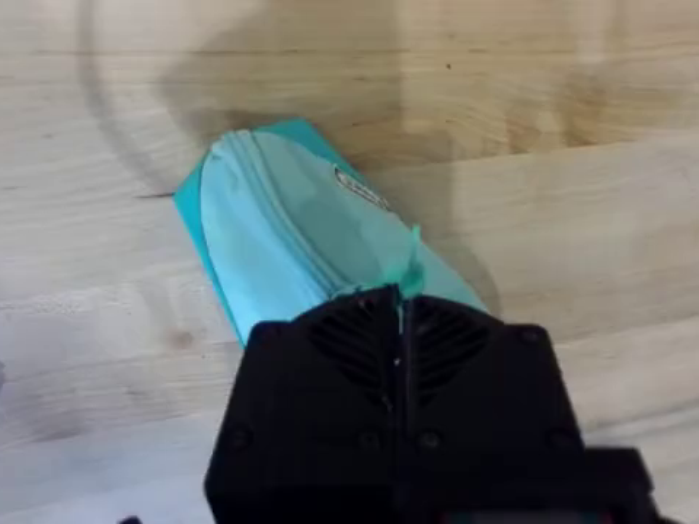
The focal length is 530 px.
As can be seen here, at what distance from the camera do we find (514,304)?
1.101 ft

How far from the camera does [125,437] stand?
32.8cm

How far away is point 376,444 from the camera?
0.106 meters

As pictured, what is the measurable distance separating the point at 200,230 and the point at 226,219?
2.3 cm

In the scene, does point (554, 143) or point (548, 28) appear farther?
point (554, 143)

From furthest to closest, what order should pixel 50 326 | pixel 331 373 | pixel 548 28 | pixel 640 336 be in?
1. pixel 640 336
2. pixel 50 326
3. pixel 548 28
4. pixel 331 373

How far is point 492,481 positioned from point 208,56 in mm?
224

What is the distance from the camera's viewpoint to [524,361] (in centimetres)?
12.7

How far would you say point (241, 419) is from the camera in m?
0.115

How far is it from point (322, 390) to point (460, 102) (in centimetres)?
20.3

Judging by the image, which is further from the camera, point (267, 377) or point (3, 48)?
point (3, 48)

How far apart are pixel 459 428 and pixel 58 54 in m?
0.235

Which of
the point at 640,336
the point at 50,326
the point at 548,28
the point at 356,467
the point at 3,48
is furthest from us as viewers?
the point at 640,336

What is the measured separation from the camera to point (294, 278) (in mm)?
222

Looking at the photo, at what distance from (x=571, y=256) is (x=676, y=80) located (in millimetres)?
118

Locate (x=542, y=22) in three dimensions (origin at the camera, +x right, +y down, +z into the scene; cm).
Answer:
(10.0, -12.4, 26.6)

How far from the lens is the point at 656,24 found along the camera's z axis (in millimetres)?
276

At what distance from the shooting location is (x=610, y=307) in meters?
0.350

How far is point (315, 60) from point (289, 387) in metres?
0.184

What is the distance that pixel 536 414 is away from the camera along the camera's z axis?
0.363 ft

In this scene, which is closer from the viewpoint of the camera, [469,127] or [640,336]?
[469,127]

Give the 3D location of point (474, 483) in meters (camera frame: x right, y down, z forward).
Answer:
(0.022, 0.040, 0.094)

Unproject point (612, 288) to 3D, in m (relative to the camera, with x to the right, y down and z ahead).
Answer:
(0.176, 0.018, 0.344)
